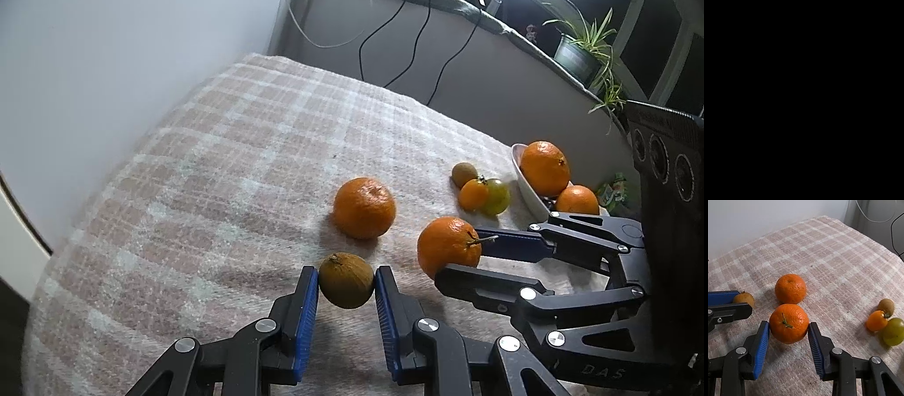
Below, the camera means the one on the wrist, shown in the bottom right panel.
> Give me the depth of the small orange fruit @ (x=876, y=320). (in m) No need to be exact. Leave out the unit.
0.13
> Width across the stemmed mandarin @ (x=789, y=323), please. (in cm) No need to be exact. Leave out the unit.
3
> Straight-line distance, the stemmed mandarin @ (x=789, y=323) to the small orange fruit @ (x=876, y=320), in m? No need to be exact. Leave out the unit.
0.10
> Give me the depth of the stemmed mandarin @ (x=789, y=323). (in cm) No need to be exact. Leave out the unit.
11
